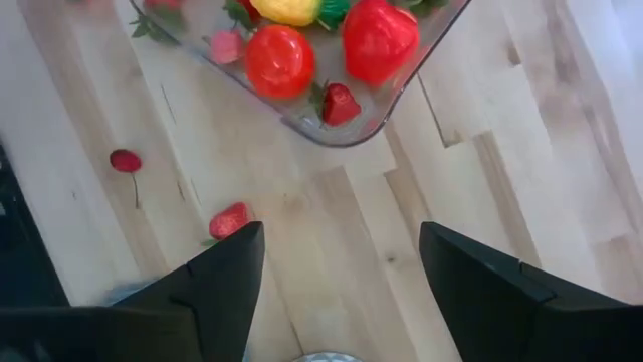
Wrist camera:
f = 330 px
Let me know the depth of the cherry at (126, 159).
~27.2 cm
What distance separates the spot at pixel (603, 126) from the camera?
~27.9 cm
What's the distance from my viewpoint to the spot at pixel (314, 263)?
~28.8 cm
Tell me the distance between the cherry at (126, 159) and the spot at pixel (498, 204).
~32.0 cm
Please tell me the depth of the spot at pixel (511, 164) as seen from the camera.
~28.2 cm
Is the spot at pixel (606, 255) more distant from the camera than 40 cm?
no
